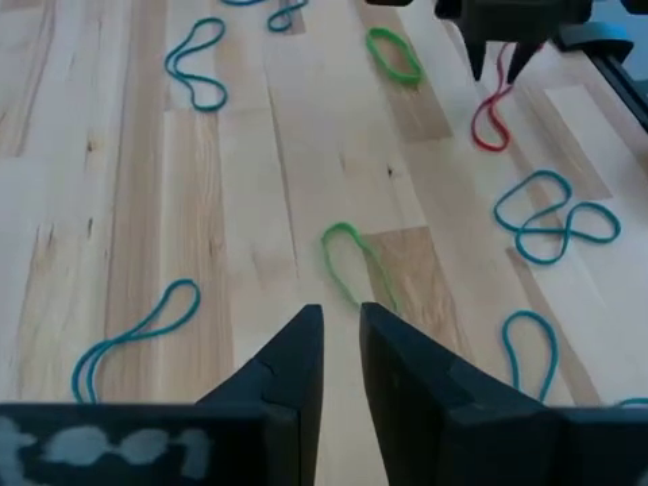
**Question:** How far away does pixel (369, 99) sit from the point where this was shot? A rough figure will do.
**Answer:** 357 mm.

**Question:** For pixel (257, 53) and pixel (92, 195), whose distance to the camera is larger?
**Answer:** Pixel (257, 53).

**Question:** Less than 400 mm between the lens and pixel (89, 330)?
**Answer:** Yep.

